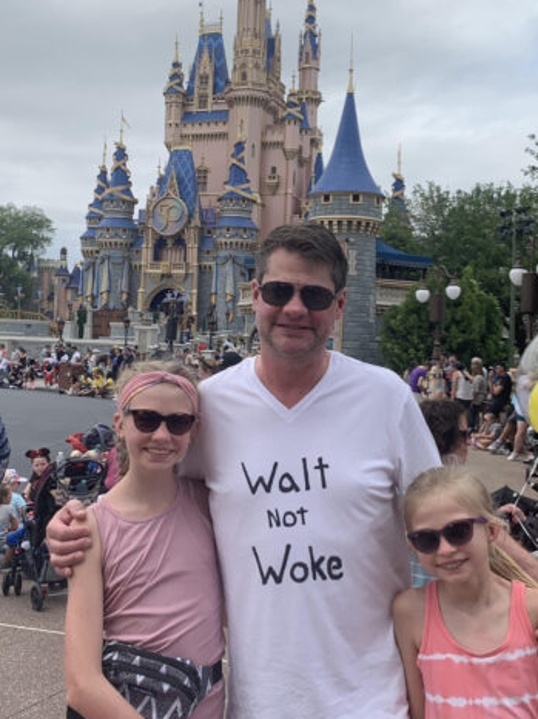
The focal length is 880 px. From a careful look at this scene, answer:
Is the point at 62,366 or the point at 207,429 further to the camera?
the point at 62,366

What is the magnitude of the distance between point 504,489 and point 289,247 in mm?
2837

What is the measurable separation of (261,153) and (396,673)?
68.0m

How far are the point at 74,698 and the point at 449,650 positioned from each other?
0.81 metres

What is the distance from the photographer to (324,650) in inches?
76.2

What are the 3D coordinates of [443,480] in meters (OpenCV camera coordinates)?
(0.38, 0.26, 1.96)

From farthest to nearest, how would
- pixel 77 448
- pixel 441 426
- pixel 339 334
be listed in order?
1. pixel 339 334
2. pixel 77 448
3. pixel 441 426

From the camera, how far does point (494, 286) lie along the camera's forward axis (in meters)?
46.6

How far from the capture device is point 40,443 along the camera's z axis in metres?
15.7

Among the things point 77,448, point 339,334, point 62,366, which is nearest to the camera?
point 77,448

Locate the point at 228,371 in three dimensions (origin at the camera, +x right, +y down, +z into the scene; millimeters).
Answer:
(-102, 28, 2214)

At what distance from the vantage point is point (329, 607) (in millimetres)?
1936

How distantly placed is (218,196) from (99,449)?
61936 mm

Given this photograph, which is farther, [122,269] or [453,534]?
[122,269]

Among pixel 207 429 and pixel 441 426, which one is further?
pixel 441 426

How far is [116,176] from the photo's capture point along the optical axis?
66.5 meters

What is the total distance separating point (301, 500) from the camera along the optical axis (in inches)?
77.2

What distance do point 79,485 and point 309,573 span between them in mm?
4833

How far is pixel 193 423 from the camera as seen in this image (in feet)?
6.62

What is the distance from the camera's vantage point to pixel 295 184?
225 feet

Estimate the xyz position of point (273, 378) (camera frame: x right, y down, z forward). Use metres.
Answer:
(0.01, 0.04, 2.05)

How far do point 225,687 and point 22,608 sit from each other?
4.34 m

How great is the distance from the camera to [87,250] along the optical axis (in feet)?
229
